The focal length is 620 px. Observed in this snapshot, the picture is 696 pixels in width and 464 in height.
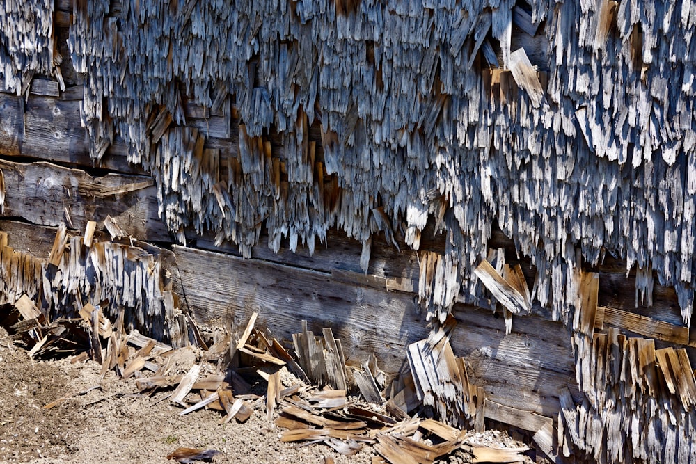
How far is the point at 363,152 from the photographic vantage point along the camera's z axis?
3.16 m

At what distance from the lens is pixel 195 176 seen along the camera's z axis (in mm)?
3621

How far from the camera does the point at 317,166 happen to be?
333 centimetres

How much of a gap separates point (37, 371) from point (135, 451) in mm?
1048

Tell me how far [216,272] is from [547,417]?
2.00 metres

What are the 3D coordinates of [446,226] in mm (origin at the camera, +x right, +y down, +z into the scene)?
(485, -27, 3068)

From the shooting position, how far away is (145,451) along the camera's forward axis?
10.3ft

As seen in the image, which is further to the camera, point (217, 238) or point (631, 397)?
point (217, 238)

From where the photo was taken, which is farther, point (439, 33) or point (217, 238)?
point (217, 238)

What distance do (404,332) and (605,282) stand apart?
103cm

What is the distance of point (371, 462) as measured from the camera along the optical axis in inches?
119

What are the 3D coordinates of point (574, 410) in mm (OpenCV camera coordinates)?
(1061, 838, 2922)

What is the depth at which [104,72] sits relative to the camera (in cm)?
369

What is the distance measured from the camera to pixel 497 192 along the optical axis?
2.90m

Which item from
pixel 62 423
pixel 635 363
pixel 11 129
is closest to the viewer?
pixel 635 363

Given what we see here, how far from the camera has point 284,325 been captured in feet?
11.8

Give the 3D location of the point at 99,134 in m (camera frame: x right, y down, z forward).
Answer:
(-1.52, -0.60, 3.81)

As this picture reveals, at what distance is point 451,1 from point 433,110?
1.60 ft

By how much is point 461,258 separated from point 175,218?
174cm

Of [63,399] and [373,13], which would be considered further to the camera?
[63,399]

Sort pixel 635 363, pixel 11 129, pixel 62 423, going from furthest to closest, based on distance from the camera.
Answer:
1. pixel 11 129
2. pixel 62 423
3. pixel 635 363

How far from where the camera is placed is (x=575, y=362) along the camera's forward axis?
114 inches

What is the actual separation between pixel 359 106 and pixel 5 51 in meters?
2.44
